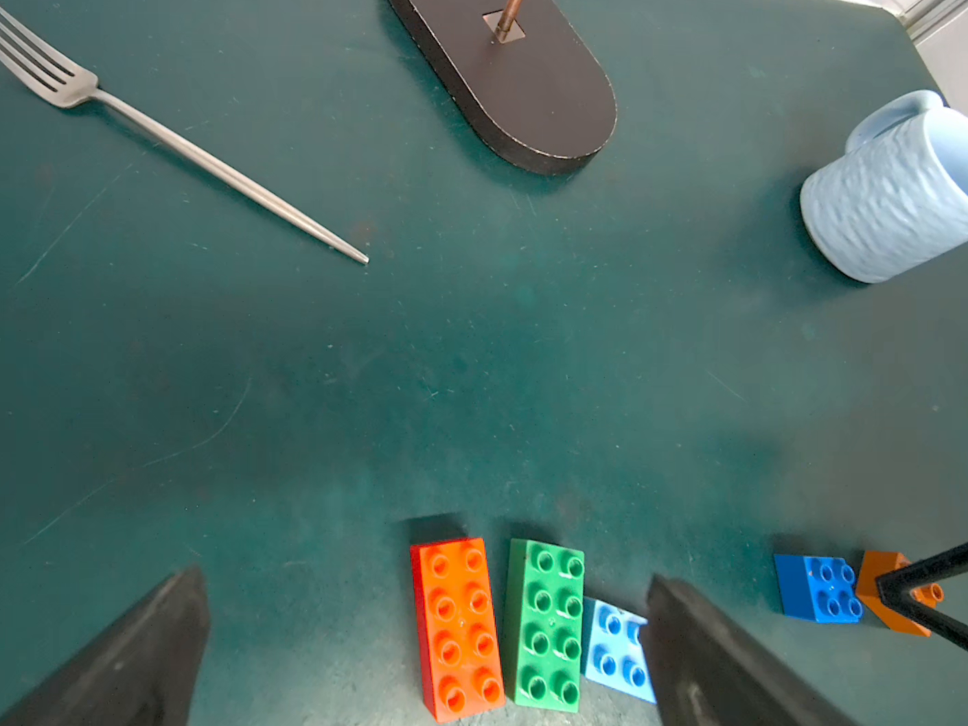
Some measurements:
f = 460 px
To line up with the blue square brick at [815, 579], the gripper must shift right.
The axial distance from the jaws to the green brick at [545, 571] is 8.6 centimetres.
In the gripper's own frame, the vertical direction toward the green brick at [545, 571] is down.
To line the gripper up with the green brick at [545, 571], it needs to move 5.5 centimetres to the right.
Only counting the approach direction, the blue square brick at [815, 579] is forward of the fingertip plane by 11.2 centimetres.
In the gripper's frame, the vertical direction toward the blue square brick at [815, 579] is down.
